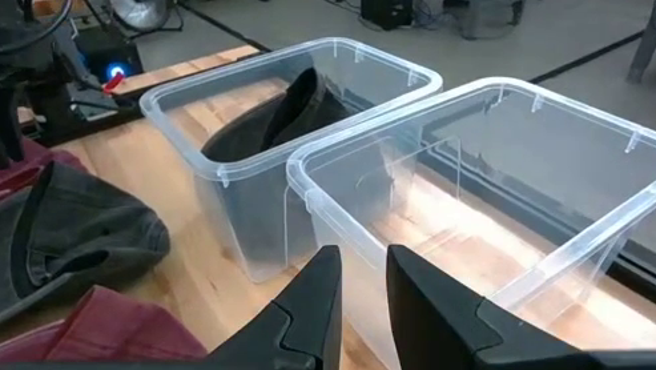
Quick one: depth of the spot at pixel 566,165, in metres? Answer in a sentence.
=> The spot at pixel 566,165 appears at a camera distance of 0.390 m.
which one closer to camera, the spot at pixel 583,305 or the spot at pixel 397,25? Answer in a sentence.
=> In this photo, of the spot at pixel 583,305 and the spot at pixel 397,25, the one closer to the camera is the spot at pixel 583,305.
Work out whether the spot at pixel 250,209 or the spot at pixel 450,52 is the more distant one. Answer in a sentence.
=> When the spot at pixel 250,209 and the spot at pixel 450,52 are compared by camera distance, the farther is the spot at pixel 450,52.
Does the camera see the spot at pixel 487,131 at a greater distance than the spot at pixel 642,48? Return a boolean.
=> false
